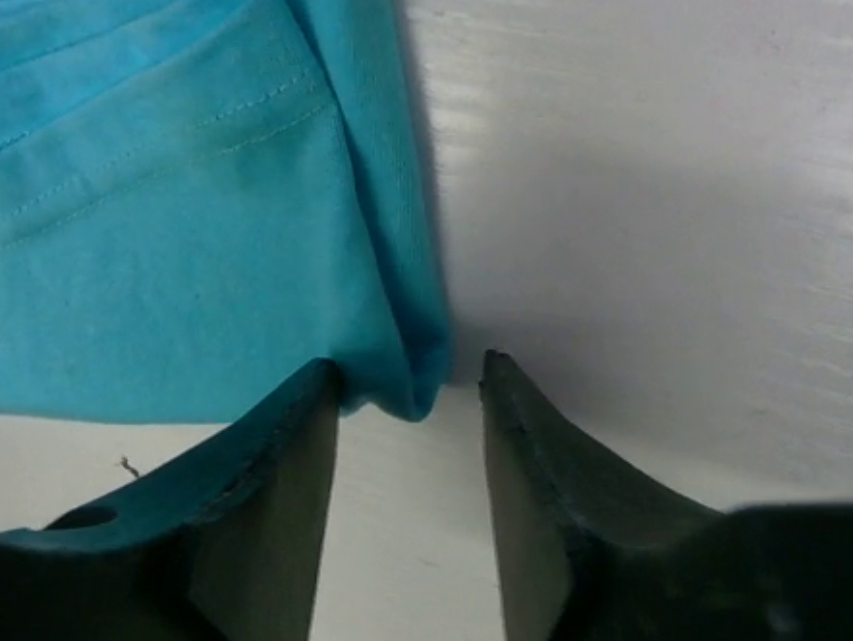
### Say whether the arm needs to shift left or right to align with the cloth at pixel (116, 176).
Left

### Is the cloth beyond where the jaws end up after a 0.049 m advance along their pointing direction? Write 1 for yes and 0 for no.
0

